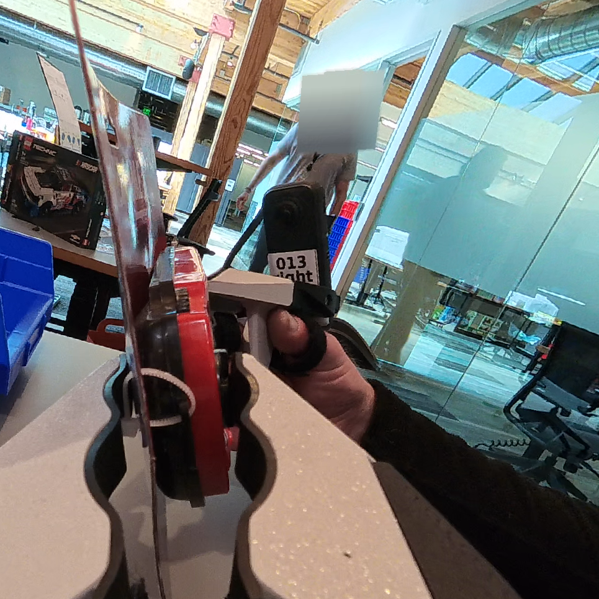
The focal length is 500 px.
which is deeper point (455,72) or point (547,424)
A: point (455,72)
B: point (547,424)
A
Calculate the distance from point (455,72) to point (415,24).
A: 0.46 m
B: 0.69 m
B
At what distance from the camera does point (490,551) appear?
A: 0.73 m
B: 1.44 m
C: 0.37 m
C
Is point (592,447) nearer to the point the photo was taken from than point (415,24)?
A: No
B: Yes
B
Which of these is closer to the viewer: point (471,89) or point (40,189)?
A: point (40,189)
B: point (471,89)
A
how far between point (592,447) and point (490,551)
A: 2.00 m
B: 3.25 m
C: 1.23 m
B
